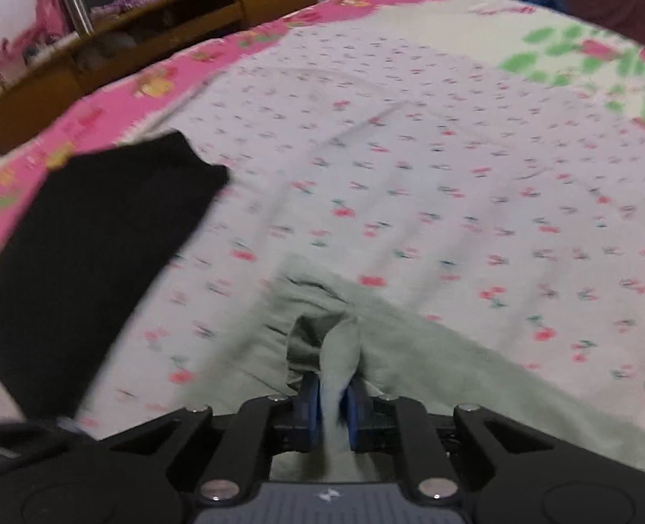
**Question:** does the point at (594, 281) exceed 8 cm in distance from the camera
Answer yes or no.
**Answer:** yes

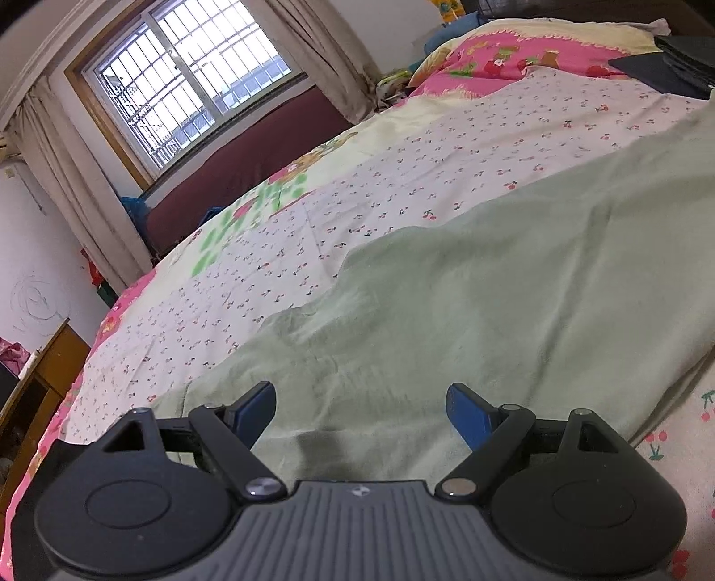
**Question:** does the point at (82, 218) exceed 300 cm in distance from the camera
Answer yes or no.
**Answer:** no

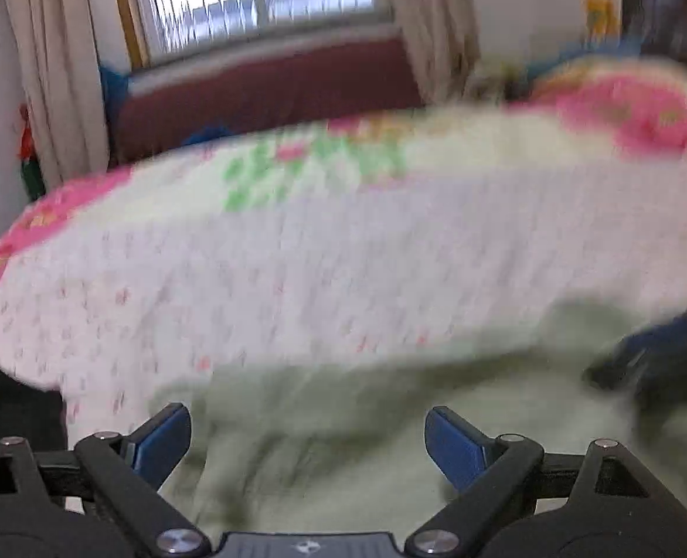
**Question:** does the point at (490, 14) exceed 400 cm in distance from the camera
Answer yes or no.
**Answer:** no

